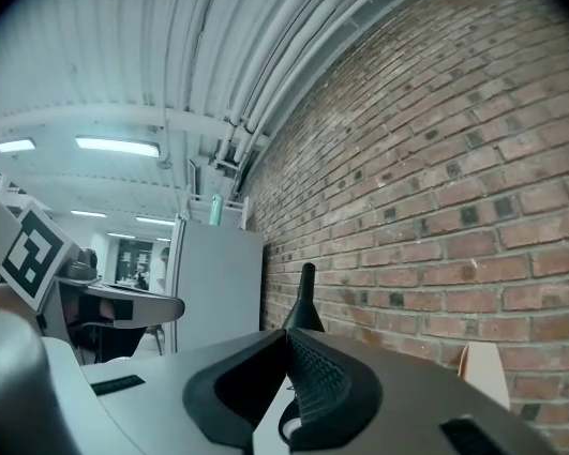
Relative to the camera, point (x=343, y=311) sits at a depth of 475 millimeters.
In this image, the depth of point (x=258, y=97) is roughly 1201 millimeters.
Relative to the camera, point (x=146, y=241) sits at a depth of 3682 millimeters.
The actual distance between point (x=322, y=151) and point (x=343, y=311) is close to 723 millimeters.
A straight line from point (x=379, y=231) to point (x=168, y=286) would be 969 millimeters long.
distance from point (x=146, y=241) to point (x=417, y=337) is roughly 5315 millimeters
Point (x=322, y=151) has a depth from the camera of 770 millimeters.
The image puts point (x=417, y=337) at a depth of 258 millimeters.
